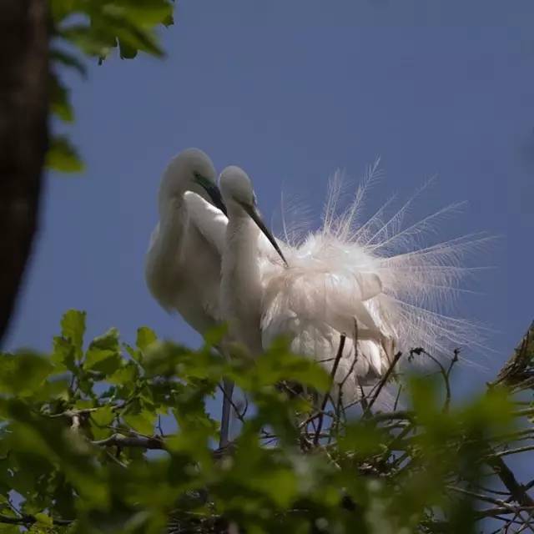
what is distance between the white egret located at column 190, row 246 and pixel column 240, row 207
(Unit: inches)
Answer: 13.9
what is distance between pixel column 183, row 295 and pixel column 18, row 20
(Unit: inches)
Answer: 88.8
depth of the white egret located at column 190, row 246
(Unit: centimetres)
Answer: 369.3
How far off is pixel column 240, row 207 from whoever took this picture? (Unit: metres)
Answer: 3.376
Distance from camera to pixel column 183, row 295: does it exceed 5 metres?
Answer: No.
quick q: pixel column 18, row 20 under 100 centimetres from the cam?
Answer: No.
